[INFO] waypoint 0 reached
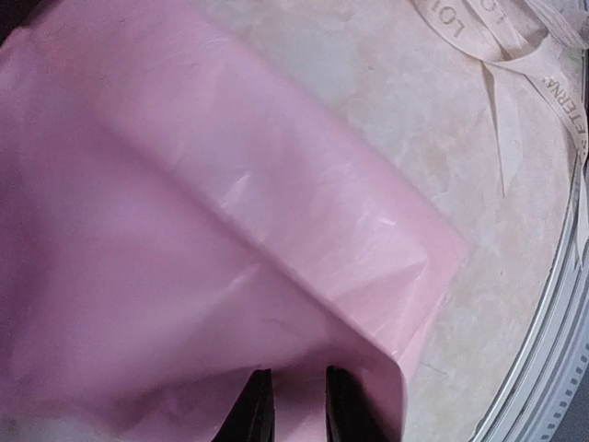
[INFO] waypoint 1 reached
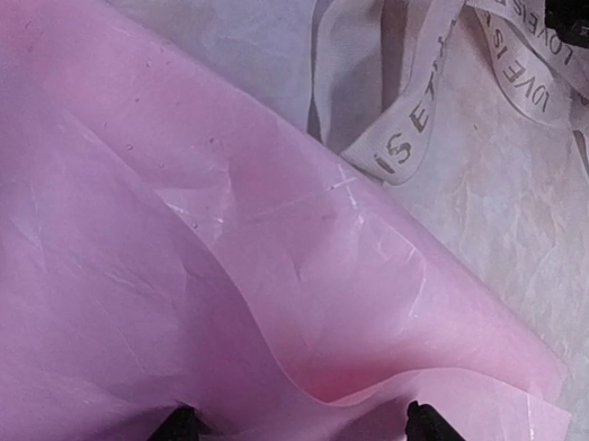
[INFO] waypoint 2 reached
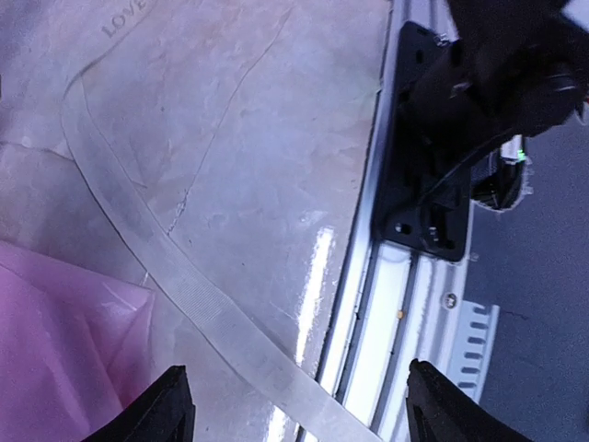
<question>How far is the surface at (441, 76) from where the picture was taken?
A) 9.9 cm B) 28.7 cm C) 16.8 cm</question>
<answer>C</answer>
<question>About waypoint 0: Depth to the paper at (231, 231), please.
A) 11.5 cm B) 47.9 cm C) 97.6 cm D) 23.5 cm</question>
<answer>A</answer>
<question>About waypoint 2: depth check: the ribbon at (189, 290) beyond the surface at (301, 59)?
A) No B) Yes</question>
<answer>A</answer>
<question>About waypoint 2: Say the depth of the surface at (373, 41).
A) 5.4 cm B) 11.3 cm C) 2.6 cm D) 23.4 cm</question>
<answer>D</answer>
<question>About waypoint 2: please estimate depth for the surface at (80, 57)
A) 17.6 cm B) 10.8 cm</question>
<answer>A</answer>
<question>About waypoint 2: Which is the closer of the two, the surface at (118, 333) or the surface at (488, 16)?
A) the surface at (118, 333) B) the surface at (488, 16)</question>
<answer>B</answer>
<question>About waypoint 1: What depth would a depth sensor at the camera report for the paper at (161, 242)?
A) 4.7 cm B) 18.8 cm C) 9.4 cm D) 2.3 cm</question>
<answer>C</answer>
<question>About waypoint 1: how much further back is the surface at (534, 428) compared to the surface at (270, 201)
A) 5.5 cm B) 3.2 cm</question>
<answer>B</answer>
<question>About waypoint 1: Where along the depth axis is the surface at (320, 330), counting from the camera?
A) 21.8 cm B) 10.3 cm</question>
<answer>B</answer>
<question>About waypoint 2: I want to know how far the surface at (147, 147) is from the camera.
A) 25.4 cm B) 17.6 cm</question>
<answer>B</answer>
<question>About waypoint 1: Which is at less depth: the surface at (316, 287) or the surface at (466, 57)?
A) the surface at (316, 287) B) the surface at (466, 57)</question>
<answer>A</answer>
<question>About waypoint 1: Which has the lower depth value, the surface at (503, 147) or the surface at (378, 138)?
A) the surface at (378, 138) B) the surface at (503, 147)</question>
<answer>A</answer>
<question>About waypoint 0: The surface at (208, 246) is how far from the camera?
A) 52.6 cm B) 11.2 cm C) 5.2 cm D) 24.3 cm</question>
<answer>B</answer>
